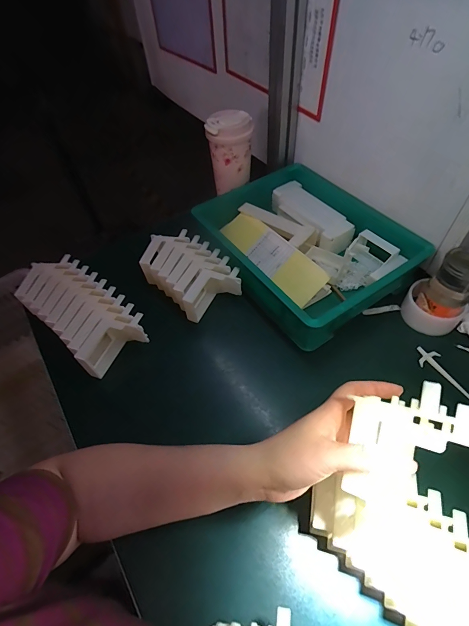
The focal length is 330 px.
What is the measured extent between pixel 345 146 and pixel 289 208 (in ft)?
0.507

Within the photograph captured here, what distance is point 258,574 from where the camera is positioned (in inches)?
14.09

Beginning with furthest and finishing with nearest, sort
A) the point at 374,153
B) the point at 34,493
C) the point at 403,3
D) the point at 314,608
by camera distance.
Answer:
the point at 374,153, the point at 403,3, the point at 314,608, the point at 34,493

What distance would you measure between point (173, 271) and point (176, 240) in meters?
0.083

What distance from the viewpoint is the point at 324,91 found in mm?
587

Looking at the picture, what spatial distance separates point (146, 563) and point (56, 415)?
2.308ft

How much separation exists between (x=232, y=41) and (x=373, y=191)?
0.478m

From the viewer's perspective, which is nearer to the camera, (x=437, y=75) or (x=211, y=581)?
(x=211, y=581)

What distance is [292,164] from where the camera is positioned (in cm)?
73.1

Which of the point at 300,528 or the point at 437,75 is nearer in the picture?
the point at 300,528

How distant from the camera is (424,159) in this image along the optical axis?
1.596 feet

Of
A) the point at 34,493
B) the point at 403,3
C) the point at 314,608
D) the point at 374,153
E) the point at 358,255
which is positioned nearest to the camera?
the point at 34,493

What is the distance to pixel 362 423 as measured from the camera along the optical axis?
10.65 inches

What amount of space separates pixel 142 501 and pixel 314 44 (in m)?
0.712

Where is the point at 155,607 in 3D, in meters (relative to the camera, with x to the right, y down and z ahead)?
(-0.081, 0.302, 0.339)

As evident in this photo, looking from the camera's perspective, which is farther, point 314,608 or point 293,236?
point 293,236

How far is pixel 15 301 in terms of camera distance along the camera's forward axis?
957mm

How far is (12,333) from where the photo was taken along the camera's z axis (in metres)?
1.001

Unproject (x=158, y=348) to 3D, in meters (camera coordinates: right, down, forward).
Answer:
(-0.124, 0.057, 0.538)

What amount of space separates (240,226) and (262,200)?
0.095m

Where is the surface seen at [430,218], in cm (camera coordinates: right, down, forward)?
(30.8, -14.8, 52.0)

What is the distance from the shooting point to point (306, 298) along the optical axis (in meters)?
0.540

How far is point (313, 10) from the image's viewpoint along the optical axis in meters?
0.535
